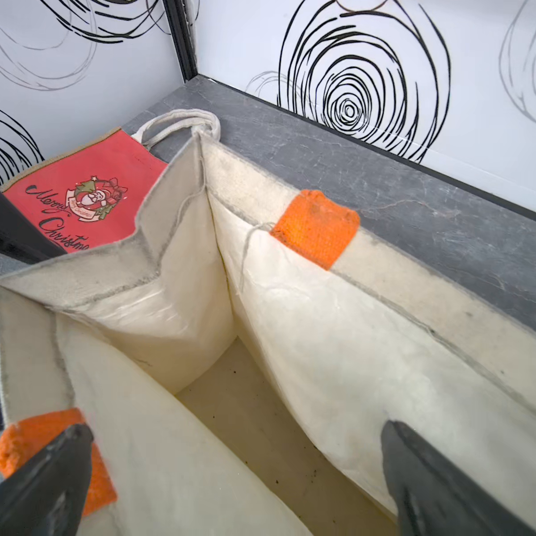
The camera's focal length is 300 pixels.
| the canvas bag at column 372, row 343 horizontal side vs hand | Right. |
| approach-axis distance from the jaw tips to the canvas bag at column 372, row 343 | 68 millimetres. |
